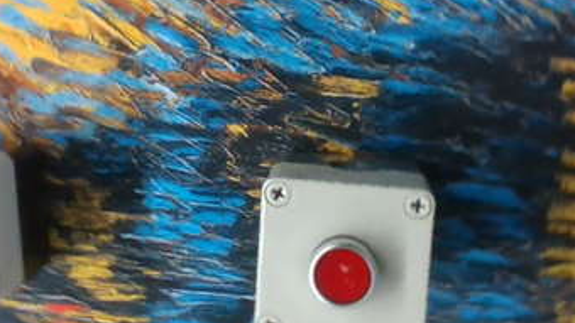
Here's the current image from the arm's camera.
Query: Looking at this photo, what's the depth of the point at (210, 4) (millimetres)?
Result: 401 millimetres
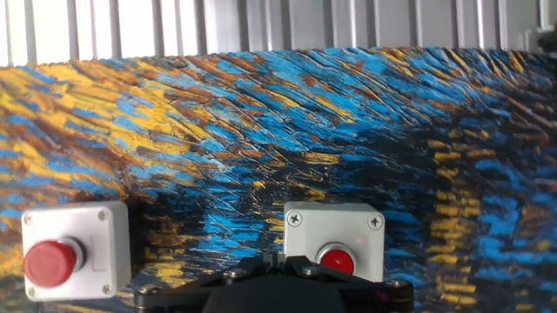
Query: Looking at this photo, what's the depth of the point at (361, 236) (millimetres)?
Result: 291 millimetres
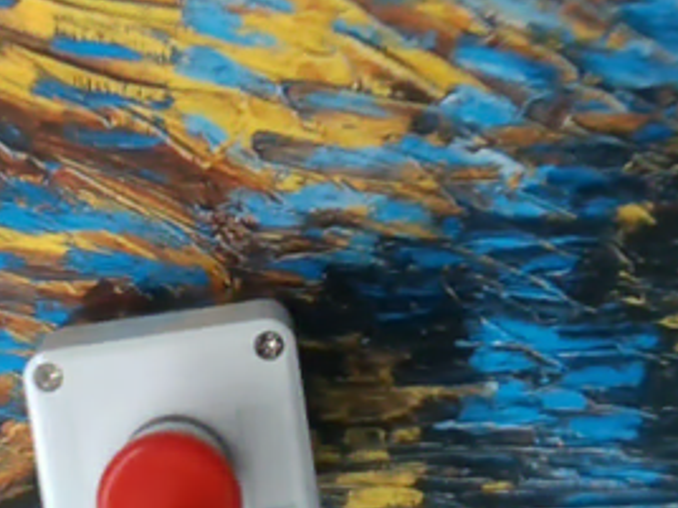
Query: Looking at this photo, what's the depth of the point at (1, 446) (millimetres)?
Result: 356 millimetres
